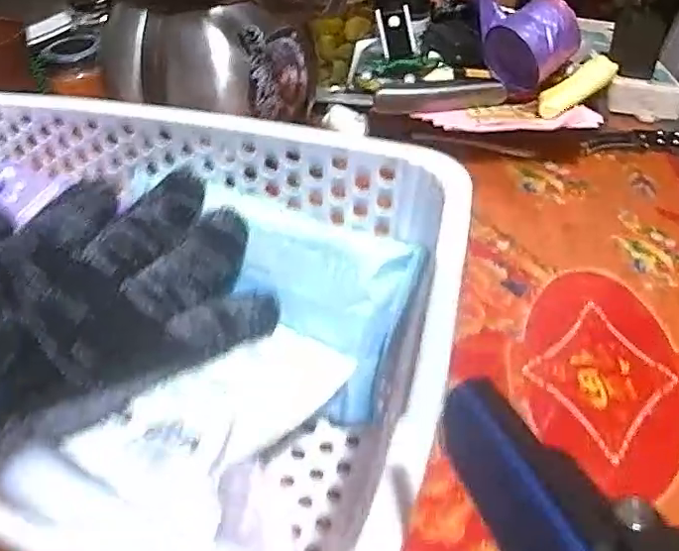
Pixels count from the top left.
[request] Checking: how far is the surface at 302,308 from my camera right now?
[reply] The depth is 0.269 m.
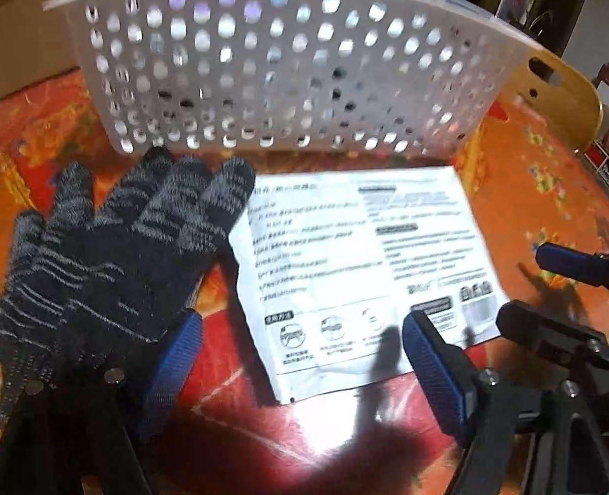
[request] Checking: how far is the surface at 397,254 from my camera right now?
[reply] The depth is 0.144 m.
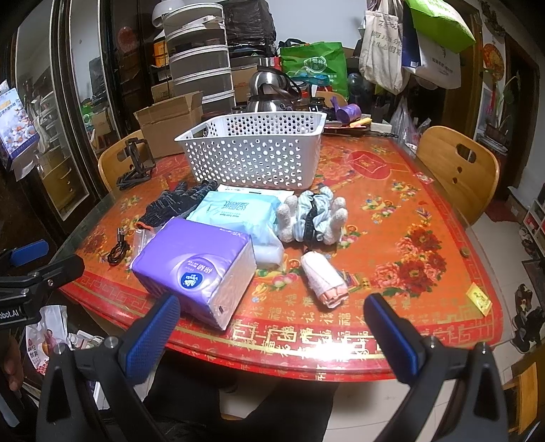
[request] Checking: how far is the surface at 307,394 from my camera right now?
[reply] The depth is 0.326 m.
